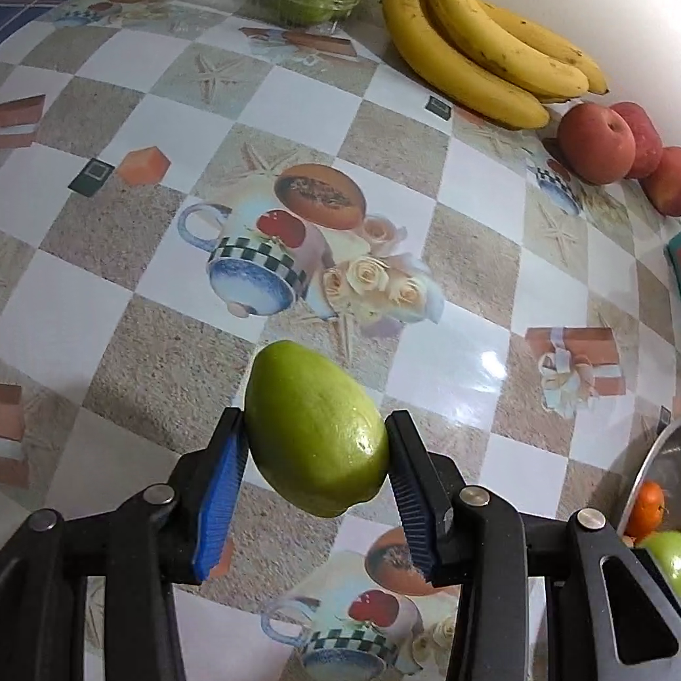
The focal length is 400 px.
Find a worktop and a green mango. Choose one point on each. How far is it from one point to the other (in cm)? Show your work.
Worktop: at (95, 271), depth ≈ 18.3 cm
Green mango: at (315, 432), depth ≈ 9.6 cm
Gap across the image ≈ 12.1 cm
Depth gap = 18.3 − 9.6 = 8.7 cm
Straight-line distance = √(gap across the image² + depth gap²) = √(12.1² + 8.7²) = 14.9 cm
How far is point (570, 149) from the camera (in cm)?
26.6
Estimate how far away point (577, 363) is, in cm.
21.9
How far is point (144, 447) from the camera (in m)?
0.16
